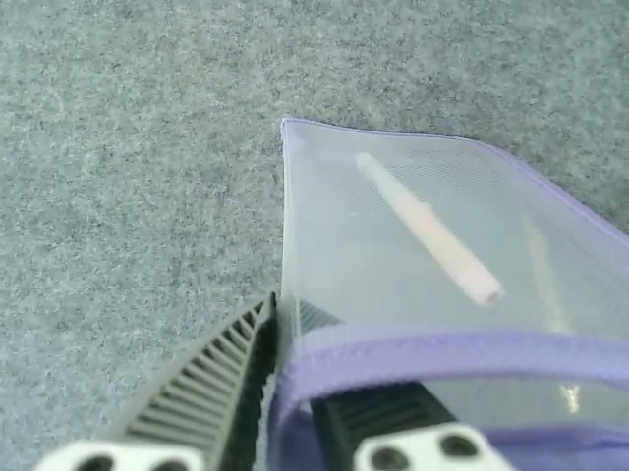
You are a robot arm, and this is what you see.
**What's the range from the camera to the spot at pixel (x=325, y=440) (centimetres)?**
9 centimetres

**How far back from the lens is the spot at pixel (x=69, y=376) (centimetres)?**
25 centimetres

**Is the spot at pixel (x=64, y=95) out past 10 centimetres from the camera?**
Yes

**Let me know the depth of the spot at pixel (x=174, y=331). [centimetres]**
26 centimetres

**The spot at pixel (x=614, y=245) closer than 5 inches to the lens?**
No

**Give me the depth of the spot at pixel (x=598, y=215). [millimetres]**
276 millimetres

